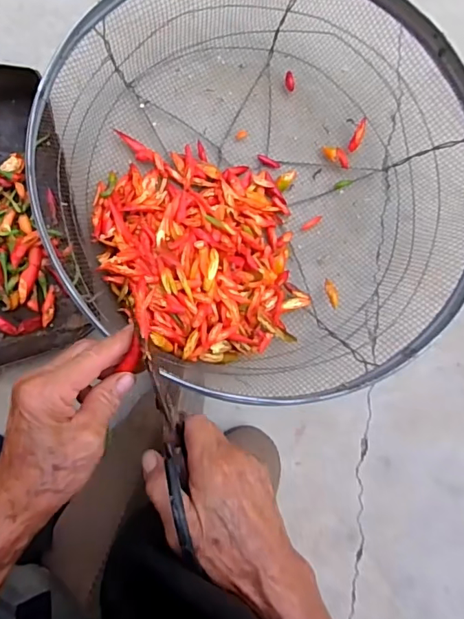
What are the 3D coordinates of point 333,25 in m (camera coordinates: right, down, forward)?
(0.109, -0.316, 0.536)

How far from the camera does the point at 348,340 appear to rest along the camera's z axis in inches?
21.77

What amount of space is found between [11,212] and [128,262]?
14.9 centimetres

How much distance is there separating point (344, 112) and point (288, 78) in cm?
7.9

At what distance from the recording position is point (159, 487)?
35.7 centimetres

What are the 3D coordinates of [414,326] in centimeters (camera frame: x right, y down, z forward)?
(17.5, 1.2, 52.4)

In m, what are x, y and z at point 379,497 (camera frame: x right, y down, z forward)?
(0.160, 0.207, 0.616)

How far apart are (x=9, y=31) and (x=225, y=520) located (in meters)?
0.548

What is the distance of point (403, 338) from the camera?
20.56 inches

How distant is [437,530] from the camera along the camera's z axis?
633 millimetres

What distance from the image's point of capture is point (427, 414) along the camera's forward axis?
634mm

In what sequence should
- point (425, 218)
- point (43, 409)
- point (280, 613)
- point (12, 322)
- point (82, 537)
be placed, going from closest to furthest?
point (43, 409), point (280, 613), point (82, 537), point (12, 322), point (425, 218)

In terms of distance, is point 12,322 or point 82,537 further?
point 12,322

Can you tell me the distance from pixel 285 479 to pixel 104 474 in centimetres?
21.8

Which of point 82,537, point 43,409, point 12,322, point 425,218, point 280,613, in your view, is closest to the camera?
point 43,409

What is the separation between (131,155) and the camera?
1.771ft

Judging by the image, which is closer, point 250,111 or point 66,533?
point 66,533

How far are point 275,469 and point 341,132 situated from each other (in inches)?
15.56

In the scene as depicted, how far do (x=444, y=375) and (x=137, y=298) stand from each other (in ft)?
1.270

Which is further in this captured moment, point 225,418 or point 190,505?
point 225,418

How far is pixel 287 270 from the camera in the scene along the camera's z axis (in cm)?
57.4

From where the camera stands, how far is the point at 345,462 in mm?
607

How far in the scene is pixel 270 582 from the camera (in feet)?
1.168
